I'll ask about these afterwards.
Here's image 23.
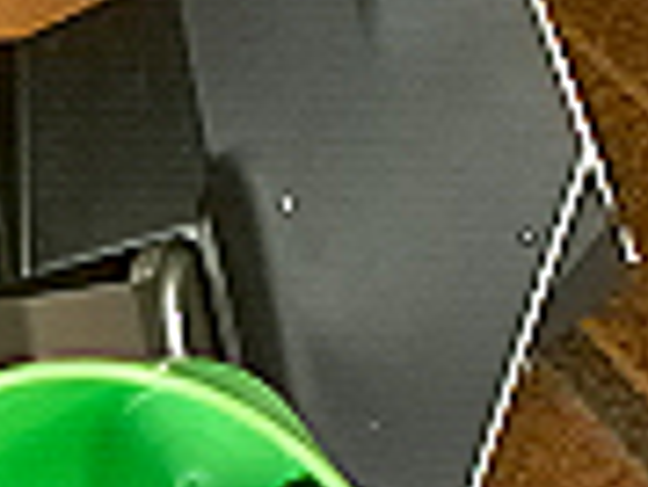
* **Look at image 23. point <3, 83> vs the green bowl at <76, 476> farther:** point <3, 83>
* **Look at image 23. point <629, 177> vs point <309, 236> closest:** point <309, 236>
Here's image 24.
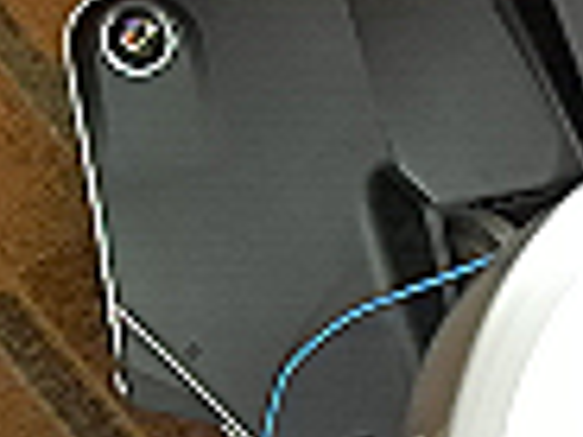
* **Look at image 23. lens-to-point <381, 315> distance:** 41 cm
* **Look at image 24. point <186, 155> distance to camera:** 44 cm
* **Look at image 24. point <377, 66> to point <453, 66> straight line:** 7 cm
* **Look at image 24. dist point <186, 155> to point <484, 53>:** 28 cm
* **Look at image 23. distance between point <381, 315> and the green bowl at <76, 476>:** 26 cm
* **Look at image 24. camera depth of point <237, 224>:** 43 cm
